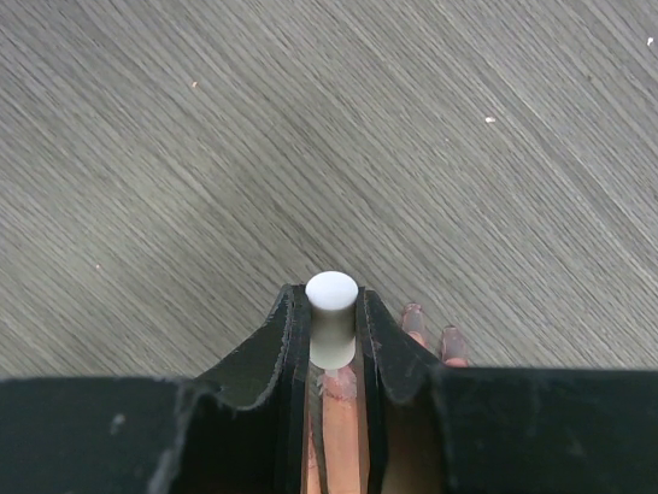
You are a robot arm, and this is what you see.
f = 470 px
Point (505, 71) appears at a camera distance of 7.1in.
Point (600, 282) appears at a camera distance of 7.3in.
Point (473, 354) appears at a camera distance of 7.3in.
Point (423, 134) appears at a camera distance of 7.1in.
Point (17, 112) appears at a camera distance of 6.7in.
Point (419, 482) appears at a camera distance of 1.8in.
